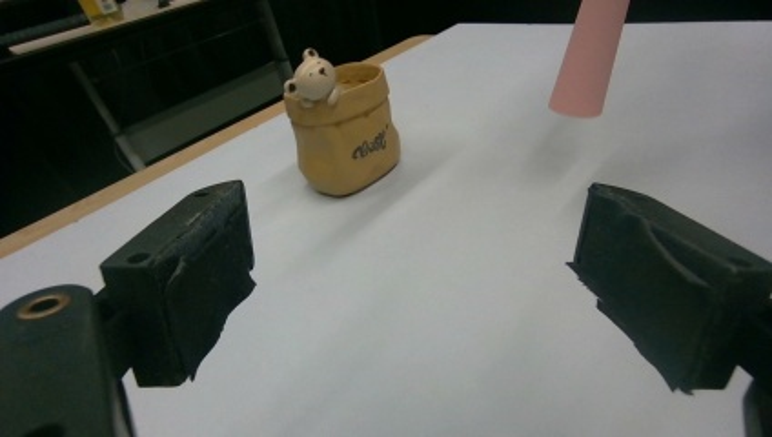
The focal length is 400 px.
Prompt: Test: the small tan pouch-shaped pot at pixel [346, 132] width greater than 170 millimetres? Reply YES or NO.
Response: NO.

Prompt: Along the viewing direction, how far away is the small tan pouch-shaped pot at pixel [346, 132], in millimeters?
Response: 280 millimetres.

